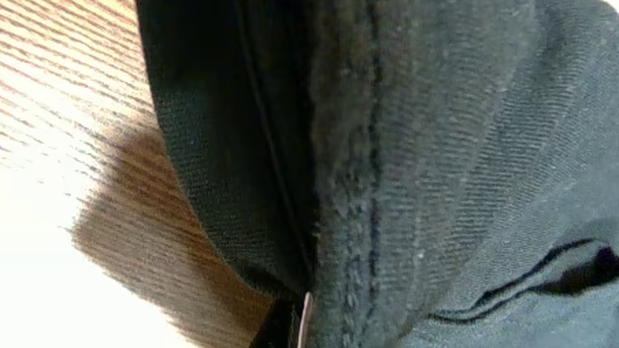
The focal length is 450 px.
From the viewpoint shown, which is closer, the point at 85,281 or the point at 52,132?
the point at 52,132

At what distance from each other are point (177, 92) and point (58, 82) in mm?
64

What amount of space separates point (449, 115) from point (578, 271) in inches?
6.89

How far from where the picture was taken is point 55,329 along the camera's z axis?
180 mm

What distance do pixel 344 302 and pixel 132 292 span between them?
0.134 meters

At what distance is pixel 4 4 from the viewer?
0.446 feet

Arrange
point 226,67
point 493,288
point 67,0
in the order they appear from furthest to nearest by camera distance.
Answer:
1. point 493,288
2. point 67,0
3. point 226,67

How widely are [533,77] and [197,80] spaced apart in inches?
4.13

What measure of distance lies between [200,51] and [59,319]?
0.134 m

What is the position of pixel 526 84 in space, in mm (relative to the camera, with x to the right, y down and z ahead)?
(69, -29, 139)

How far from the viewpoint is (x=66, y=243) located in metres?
0.167

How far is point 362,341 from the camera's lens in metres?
0.073

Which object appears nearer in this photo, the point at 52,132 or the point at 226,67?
the point at 226,67

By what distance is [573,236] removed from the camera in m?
0.206

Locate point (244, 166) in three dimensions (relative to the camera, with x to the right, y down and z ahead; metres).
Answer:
(-0.015, -0.002, 0.104)

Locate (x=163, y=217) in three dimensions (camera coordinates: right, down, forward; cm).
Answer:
(-5.5, 1.6, 17.0)

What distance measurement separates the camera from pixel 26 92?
0.146 meters

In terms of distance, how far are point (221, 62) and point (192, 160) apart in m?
0.025

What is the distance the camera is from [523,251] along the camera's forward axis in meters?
0.196

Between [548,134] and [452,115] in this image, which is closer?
[452,115]

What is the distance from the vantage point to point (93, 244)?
170 millimetres

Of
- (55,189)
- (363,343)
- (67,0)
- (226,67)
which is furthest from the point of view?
(55,189)

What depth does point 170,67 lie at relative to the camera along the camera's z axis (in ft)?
0.357
